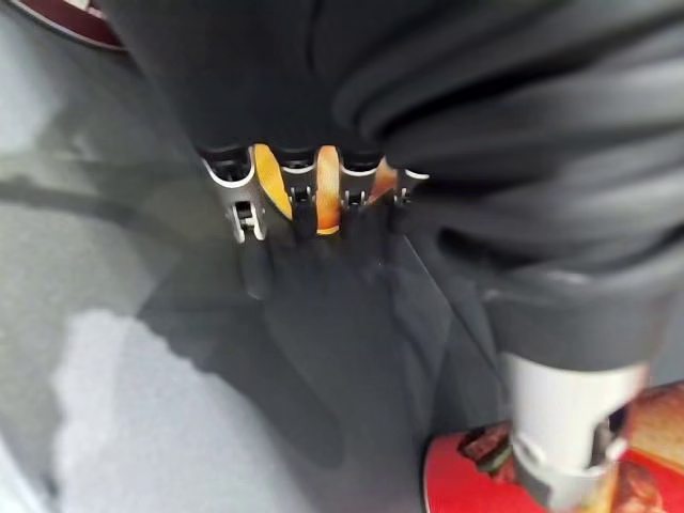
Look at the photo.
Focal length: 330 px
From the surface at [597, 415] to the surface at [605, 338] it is 1 inch.
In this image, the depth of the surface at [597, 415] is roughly 3 inches.
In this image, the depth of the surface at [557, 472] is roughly 4 inches.
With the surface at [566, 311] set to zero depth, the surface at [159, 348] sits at 1 inch.
